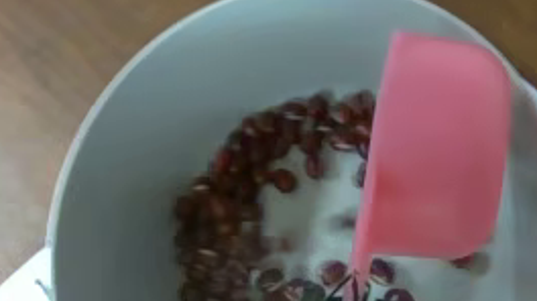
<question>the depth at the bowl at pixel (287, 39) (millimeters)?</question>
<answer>approximately 186 mm</answer>
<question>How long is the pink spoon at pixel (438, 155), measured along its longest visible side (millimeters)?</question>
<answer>approximately 38 mm</answer>
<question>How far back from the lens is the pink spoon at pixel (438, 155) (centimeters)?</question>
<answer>approximately 11.4 cm</answer>
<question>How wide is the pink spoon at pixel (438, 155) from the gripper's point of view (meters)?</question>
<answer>approximately 0.024 m</answer>
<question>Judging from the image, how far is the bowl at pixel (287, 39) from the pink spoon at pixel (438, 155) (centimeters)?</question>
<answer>approximately 8.4 cm</answer>
